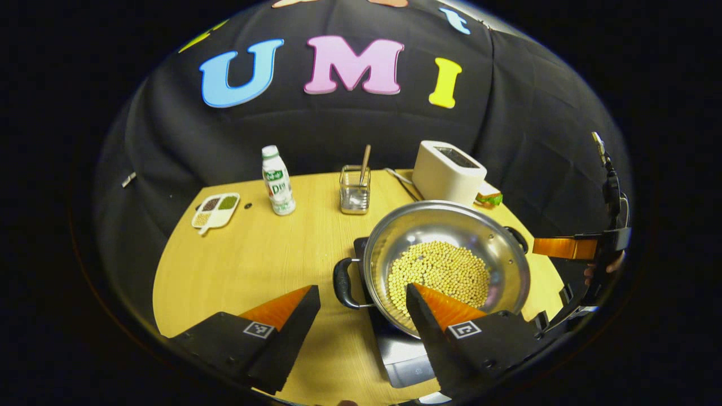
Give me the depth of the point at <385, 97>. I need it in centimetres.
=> 59.2 centimetres
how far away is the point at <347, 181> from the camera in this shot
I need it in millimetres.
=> 485 millimetres
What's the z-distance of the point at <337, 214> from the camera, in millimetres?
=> 481 millimetres
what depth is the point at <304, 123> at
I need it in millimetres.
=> 584 millimetres
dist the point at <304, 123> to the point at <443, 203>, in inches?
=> 22.5 inches
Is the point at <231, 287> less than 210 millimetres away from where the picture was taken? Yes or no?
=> no
